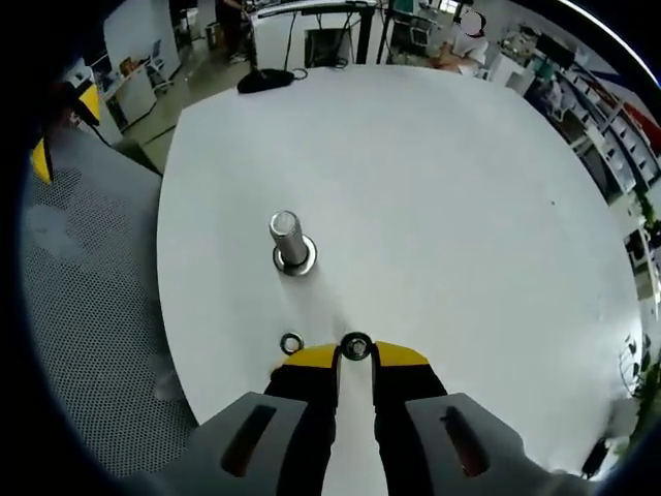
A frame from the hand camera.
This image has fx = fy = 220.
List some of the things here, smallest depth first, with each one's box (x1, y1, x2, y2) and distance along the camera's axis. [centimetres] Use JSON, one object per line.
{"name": "silver metal bolt", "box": [348, 339, 368, 355], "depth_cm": 12.2}
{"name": "silver metal bolt", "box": [270, 211, 317, 276], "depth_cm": 15.4}

